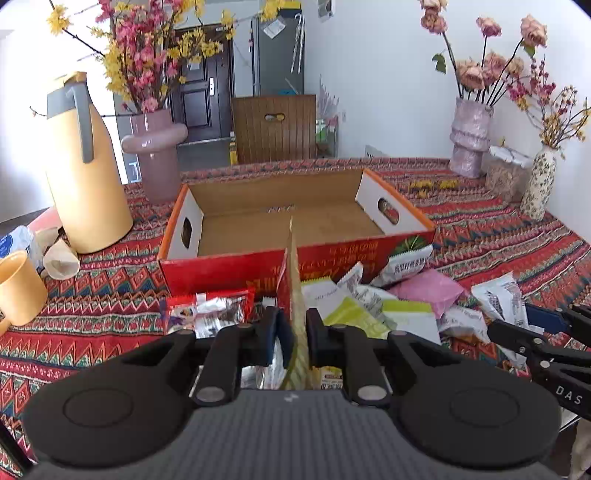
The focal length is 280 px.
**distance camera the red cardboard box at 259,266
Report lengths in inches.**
approximately 11.0 inches

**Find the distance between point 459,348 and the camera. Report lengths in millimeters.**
approximately 239 millimeters

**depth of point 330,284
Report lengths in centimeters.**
approximately 26.9 centimeters

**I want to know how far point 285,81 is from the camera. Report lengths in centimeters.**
approximately 271.1 centimeters

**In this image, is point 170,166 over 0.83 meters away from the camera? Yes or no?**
no

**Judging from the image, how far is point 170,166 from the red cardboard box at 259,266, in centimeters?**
approximately 38.1 centimeters

